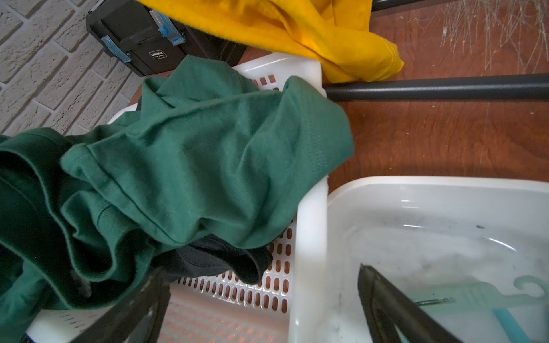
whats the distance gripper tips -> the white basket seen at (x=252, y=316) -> From the fingertips, the distance to the white basket seen at (x=252, y=316) comes to 5.0 inches.
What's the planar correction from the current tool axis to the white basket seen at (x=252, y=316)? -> To center the white basket seen at (x=252, y=316) on the tool axis, the gripper moves 0.5 inches to the left and 4.6 inches down.
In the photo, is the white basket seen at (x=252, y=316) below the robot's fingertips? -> Yes.
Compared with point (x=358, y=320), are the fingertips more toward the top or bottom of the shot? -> The fingertips are closer to the top edge than point (x=358, y=320).
